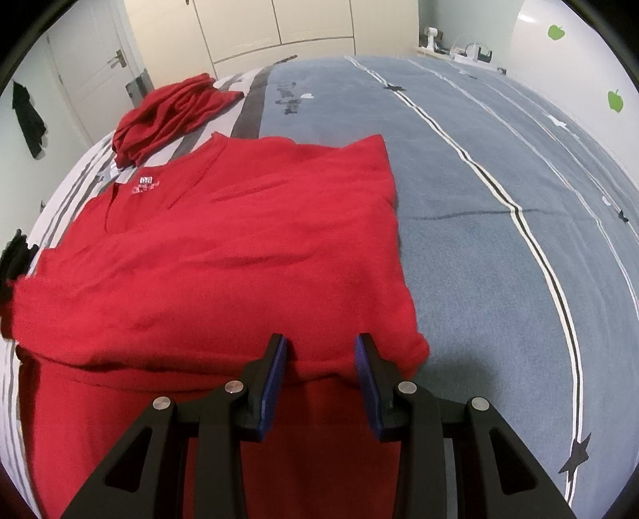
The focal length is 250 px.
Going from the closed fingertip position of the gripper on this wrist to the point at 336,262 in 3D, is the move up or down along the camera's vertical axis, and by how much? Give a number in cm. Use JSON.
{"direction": "up", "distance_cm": 4.3}

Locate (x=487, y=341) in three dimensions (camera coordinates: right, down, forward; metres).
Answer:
(0.095, 0.037, 0.114)

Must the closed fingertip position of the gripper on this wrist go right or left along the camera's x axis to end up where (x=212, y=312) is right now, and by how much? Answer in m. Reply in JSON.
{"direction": "left", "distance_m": 0.058}

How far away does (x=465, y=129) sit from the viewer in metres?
0.244

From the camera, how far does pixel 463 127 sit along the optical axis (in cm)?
24.7

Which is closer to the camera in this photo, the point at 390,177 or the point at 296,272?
the point at 296,272

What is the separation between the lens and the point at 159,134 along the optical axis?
0.296 metres

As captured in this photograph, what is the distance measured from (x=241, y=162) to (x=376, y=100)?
0.781 ft

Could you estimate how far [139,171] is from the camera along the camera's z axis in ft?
0.781

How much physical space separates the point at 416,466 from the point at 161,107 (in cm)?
49.1

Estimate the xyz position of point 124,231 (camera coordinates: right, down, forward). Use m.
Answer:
(-0.201, -0.046, 0.193)

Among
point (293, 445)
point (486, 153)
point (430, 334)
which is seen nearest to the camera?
point (293, 445)

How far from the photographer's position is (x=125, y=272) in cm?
15.4

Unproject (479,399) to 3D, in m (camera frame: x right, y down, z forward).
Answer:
(0.056, 0.043, 0.066)

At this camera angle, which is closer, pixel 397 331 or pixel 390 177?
pixel 397 331

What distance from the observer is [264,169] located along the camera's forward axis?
0.210m

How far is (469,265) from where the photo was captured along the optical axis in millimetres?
141

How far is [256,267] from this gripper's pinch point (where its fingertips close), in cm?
5.5

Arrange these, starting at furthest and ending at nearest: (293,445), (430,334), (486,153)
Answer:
(486,153) > (430,334) > (293,445)

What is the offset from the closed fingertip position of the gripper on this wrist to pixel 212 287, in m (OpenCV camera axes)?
(-0.061, -0.030, 0.000)

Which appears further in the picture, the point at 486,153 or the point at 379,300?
the point at 486,153

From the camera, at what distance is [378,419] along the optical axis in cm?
6.8

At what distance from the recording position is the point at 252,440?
65 millimetres

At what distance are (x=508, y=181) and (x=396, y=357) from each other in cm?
22.0

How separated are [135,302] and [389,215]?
0.177 metres

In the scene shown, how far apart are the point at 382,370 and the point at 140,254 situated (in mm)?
186

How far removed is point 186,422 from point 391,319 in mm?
98
